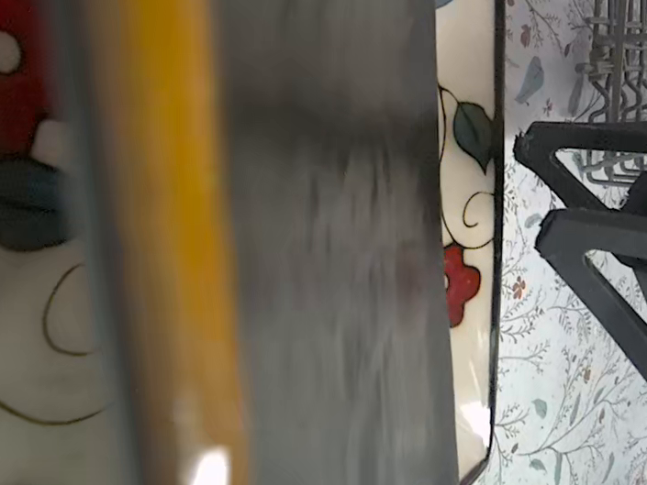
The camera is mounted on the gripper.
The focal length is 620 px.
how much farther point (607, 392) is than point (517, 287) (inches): 5.4
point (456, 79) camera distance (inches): 8.9
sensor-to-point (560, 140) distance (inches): 10.2
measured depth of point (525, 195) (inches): 14.2
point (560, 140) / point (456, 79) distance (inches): 2.5
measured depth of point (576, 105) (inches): 15.3
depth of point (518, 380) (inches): 15.3
